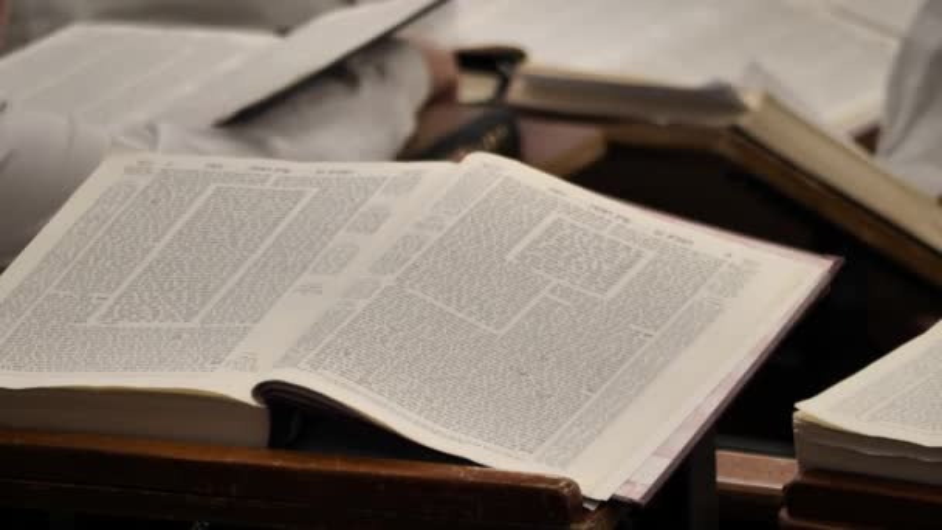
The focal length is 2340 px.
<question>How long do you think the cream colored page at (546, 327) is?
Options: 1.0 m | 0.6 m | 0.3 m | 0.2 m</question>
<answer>0.3 m</answer>
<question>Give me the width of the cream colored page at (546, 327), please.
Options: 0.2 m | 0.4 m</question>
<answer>0.2 m</answer>
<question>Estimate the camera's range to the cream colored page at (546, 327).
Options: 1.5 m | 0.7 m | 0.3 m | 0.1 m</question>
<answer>1.5 m</answer>
